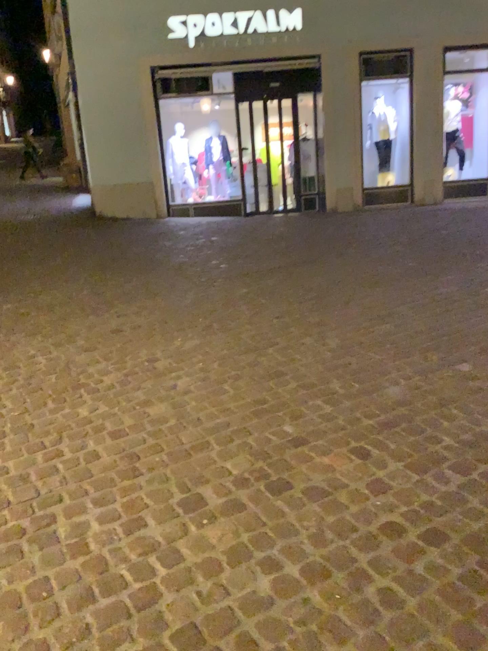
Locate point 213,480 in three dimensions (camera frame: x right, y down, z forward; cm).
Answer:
(-12, 66, 218)

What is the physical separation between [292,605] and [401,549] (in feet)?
1.46

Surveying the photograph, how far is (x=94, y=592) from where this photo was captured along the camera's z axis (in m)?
1.65

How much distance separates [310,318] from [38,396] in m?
2.01

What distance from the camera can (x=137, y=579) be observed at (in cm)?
170

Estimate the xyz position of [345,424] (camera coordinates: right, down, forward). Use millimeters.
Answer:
(492, 509, 2578)

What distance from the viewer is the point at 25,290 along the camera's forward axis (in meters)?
4.98

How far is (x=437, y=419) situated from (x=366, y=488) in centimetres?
70

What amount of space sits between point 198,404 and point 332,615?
140cm

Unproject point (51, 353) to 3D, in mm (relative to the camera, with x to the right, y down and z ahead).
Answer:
(-1261, 231, 3535)

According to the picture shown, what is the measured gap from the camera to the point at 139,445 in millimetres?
2441

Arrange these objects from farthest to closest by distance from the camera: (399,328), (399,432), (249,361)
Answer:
1. (399,328)
2. (249,361)
3. (399,432)

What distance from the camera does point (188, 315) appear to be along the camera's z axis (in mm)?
4184

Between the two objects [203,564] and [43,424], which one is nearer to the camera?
[203,564]

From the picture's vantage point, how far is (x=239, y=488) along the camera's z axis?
2129mm

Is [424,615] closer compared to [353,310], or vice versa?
[424,615]

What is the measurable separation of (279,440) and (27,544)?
1113 mm

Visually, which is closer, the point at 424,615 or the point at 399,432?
the point at 424,615

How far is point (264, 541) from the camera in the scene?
184 centimetres

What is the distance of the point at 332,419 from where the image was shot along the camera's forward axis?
8.62ft

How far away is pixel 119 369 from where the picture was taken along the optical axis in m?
3.24

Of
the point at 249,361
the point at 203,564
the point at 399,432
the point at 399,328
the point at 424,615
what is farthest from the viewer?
the point at 399,328

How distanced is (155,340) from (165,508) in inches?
69.6
